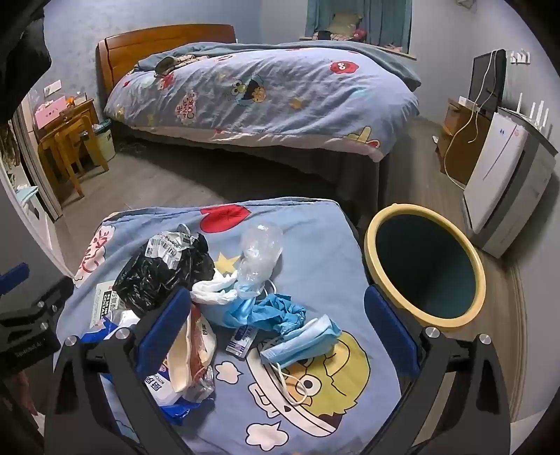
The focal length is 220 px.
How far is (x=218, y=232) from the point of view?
35.7 centimetres

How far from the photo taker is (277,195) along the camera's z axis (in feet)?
2.670

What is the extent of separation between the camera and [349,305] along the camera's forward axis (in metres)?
0.264

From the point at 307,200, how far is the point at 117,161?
1396 mm

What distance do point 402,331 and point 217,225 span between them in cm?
33.8

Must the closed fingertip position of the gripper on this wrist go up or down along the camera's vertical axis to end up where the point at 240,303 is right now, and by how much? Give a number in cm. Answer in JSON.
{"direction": "down", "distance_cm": 4.5}

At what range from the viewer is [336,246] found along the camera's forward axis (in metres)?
0.335

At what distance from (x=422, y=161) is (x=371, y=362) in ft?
4.758

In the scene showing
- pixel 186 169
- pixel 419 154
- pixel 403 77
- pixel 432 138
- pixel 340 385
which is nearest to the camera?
pixel 340 385

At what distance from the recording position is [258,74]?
0.561 metres

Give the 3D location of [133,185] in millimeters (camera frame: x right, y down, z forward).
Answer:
(-718, -218, 888)

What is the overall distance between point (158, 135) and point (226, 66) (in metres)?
0.653

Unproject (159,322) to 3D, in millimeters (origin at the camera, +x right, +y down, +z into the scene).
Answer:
(-47, 37, 71)

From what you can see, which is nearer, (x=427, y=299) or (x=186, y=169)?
(x=427, y=299)

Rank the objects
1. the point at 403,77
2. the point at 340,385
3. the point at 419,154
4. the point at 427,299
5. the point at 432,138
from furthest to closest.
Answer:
the point at 432,138 → the point at 419,154 → the point at 403,77 → the point at 427,299 → the point at 340,385

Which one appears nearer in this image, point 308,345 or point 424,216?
point 308,345

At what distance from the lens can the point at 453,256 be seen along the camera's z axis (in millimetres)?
337

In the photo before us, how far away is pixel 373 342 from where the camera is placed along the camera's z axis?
224 millimetres

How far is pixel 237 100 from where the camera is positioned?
628 millimetres

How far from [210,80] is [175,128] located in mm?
294

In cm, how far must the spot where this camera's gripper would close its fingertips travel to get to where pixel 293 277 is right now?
17.5

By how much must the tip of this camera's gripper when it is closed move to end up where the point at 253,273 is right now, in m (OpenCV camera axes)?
(-0.031, 0.019, 0.137)

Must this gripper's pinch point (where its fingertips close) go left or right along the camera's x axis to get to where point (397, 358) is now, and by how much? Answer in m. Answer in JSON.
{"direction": "right", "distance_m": 0.048}

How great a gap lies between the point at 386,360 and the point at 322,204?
298mm

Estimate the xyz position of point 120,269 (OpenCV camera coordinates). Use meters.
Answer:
(-0.267, 0.069, 0.293)

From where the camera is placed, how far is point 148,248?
24.6cm

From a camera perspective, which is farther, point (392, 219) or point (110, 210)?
point (110, 210)
